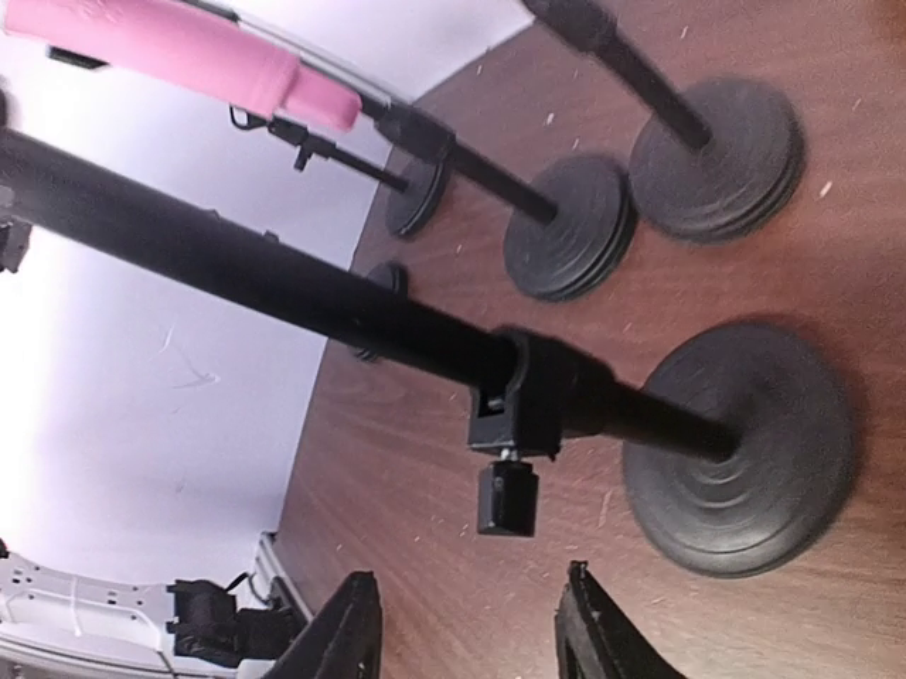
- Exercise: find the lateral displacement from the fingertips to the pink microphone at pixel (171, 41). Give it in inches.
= left by 4.4
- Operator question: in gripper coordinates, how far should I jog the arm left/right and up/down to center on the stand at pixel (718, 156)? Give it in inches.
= right by 5.1, then up by 3.4
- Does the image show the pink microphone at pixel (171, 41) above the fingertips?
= Yes
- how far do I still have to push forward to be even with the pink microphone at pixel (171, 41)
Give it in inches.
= 4.3
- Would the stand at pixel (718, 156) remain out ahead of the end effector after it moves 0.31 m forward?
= No
